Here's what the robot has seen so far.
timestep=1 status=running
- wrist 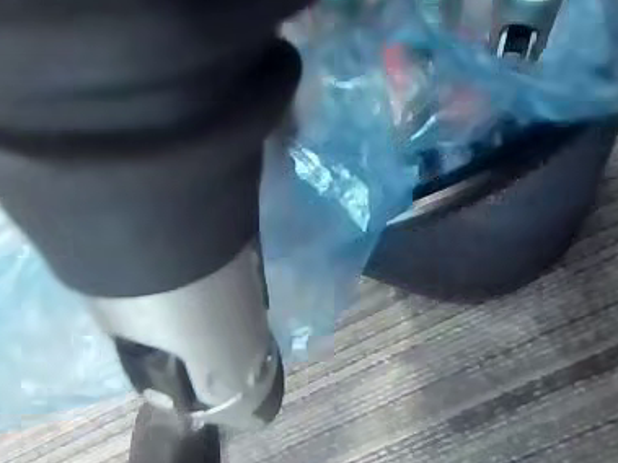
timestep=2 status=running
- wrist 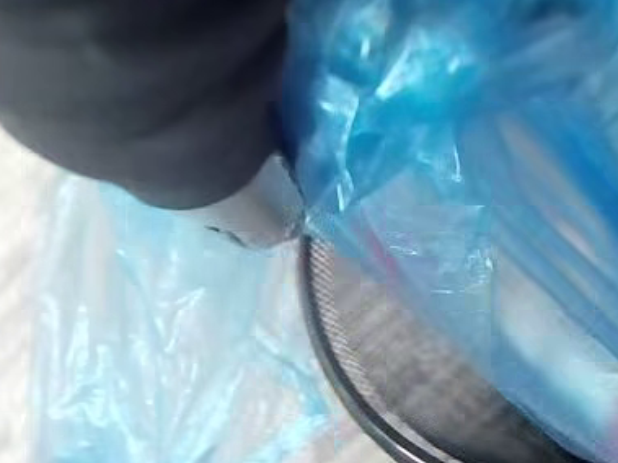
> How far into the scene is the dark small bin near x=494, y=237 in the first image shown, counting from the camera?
22 cm
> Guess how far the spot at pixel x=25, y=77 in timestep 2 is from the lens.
8 cm
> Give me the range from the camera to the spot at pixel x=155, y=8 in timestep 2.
7 cm
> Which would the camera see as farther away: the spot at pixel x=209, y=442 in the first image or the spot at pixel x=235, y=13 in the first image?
the spot at pixel x=209, y=442 in the first image
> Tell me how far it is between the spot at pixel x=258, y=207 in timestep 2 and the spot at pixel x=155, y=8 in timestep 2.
5 cm
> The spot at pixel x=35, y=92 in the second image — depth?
8 cm
